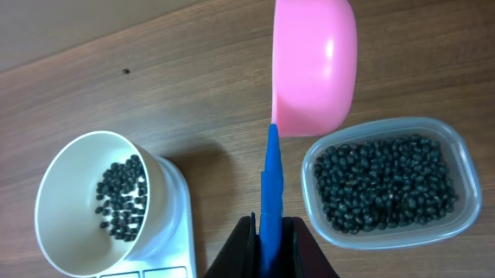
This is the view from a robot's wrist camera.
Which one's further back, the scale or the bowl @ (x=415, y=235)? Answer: the scale
